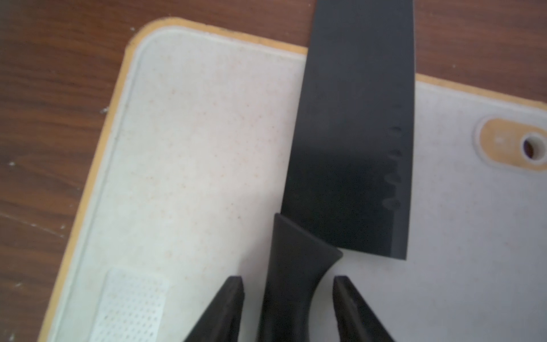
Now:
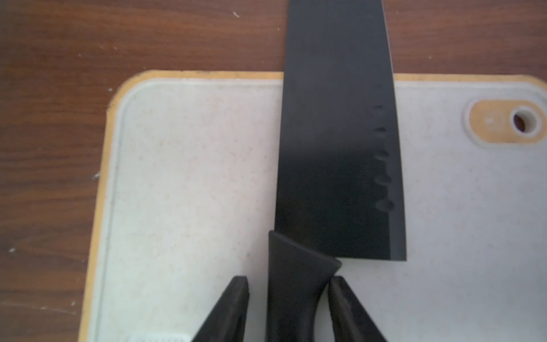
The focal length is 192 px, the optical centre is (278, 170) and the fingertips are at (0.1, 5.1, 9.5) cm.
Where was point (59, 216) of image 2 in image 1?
[63, 141]
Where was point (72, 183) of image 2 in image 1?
[80, 112]
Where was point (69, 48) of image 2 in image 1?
out of view
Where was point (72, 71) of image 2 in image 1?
[97, 2]
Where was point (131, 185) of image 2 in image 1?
[137, 126]
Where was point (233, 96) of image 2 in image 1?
[252, 61]
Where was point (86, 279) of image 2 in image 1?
[79, 206]
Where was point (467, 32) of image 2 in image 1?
[497, 48]
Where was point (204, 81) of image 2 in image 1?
[226, 40]
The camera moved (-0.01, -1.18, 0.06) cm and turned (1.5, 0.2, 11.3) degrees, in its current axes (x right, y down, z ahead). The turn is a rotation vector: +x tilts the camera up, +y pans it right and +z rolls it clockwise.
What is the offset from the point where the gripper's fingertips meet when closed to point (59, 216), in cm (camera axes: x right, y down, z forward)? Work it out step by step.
Same point in image 1: (63, 141)
Lens distortion: small, but non-square pixels can throw off triangulation
Depth ≈ 10.4 cm
Right of the camera ≈ -12.0 cm
Down from the camera ≈ 2.3 cm
From the fingertips = (right, down, depth) - fingertips = (-12.0, 2.3, 10.4) - (0.1, 5.1, 9.5) = (-12.1, -2.8, 0.9) cm
Would closing now pinch that exact spot? no
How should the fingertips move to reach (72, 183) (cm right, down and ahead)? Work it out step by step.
Same point in image 1: (80, 112)
Lens distortion: small, but non-square pixels can throw off triangulation
Depth ≈ 10.7 cm
Right of the camera ≈ -11.6 cm
Down from the camera ≈ 0.6 cm
From the fingertips = (right, down, depth) - fingertips = (-11.6, 0.6, 10.7) - (0.1, 5.1, 9.5) = (-11.7, -4.5, 1.2) cm
Would closing now pinch that exact spot? no
